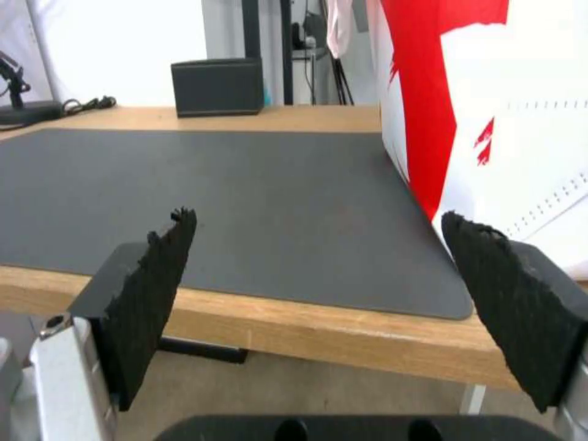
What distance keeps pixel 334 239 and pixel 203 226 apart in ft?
0.419

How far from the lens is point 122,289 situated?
0.083 m

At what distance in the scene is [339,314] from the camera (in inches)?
7.76

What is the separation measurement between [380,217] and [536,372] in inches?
8.49

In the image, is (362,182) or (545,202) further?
(362,182)

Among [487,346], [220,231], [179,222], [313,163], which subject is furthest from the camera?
[313,163]

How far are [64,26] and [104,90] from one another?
0.546 ft

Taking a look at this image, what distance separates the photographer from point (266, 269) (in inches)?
9.30

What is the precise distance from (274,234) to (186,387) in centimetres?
108.9

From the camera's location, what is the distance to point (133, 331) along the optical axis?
86 millimetres

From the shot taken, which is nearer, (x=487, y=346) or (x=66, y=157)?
(x=487, y=346)

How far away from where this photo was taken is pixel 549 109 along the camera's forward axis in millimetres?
181

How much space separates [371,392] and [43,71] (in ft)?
4.491

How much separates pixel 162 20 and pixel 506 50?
0.885 m

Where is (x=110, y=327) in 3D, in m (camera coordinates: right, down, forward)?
(-0.048, 0.020, 0.077)

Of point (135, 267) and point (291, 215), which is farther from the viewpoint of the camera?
point (291, 215)

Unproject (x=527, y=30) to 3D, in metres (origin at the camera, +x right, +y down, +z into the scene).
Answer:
(0.132, -0.083, 0.171)

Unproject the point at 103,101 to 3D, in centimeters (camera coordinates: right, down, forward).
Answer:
(-58.0, -27.4, 89.1)

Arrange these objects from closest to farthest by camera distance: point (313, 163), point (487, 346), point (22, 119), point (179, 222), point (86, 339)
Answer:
point (86, 339) < point (179, 222) < point (487, 346) < point (313, 163) < point (22, 119)

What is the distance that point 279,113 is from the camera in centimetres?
73.2

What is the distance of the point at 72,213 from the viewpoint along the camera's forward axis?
13.18 inches

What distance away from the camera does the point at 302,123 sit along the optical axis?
0.625m

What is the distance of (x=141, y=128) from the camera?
2.149 ft
